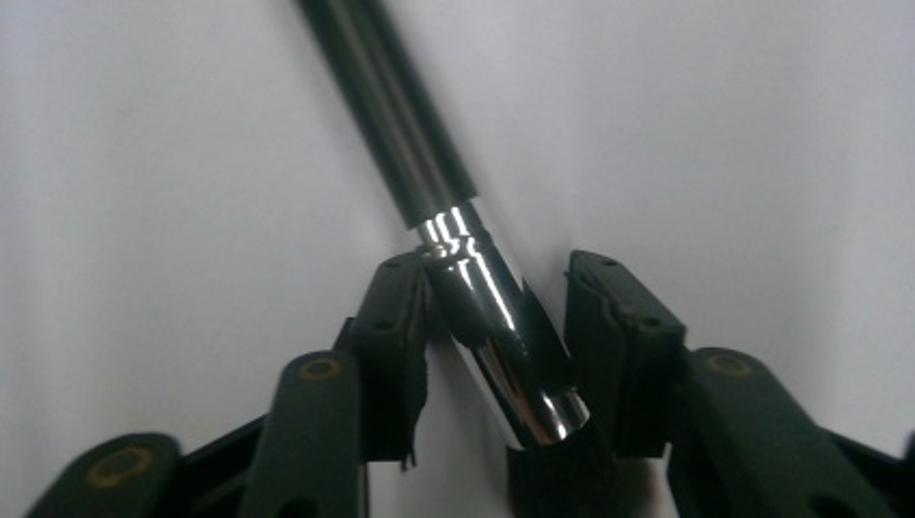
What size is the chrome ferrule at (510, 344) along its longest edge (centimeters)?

roughly 4.8 centimetres

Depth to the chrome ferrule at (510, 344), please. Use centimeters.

roughly 8.6 centimetres

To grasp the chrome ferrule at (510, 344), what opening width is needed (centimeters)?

roughly 1.8 centimetres

